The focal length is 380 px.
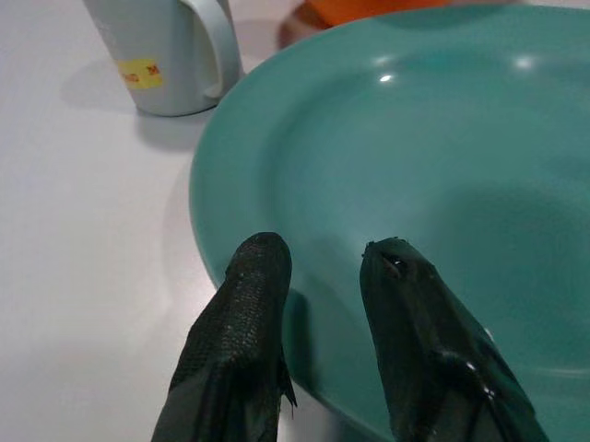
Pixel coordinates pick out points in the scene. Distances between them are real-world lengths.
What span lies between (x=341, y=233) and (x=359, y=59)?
99 millimetres

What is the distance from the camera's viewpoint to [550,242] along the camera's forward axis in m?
0.131

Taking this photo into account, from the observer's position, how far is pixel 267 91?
0.583 feet

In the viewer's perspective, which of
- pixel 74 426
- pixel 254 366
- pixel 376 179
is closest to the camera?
pixel 254 366

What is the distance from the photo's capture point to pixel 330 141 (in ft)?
0.579

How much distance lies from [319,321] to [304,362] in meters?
0.015

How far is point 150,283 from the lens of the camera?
145 mm

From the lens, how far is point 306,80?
18.5 cm

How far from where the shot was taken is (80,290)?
0.489 feet

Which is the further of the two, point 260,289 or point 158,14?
point 158,14

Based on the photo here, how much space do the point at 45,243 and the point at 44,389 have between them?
0.228ft

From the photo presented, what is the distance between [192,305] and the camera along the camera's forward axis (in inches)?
5.41

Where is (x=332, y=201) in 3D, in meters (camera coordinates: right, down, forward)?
(0.014, -0.009, 0.154)

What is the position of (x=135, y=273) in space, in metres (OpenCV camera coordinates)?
(-0.065, 0.020, 0.149)

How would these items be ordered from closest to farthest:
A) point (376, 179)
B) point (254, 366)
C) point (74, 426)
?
point (254, 366)
point (74, 426)
point (376, 179)

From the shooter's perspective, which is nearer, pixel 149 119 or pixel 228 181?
pixel 228 181

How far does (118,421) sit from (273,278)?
81 millimetres

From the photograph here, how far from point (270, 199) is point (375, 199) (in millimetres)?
44

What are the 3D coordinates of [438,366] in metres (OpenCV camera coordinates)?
(0.023, 0.024, 0.062)

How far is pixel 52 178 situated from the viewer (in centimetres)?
19.7

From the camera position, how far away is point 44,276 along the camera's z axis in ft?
0.513

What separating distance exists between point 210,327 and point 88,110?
0.221 m

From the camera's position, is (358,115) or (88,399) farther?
(358,115)
